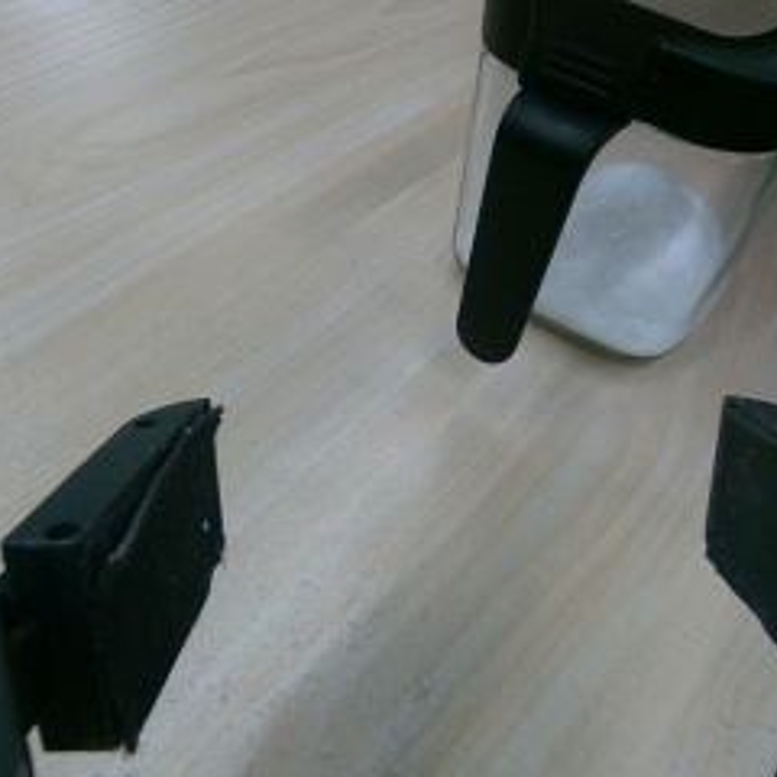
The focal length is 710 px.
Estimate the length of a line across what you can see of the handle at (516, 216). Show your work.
Physical size ≈ 5.3 cm
Edge pixels: (460, 331), (572, 104)
Size in pixels = √((572 - 460)² + (331 - 104)²) = 253 px
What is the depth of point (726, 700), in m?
0.139
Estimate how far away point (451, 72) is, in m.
0.286
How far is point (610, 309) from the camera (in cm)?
17.9
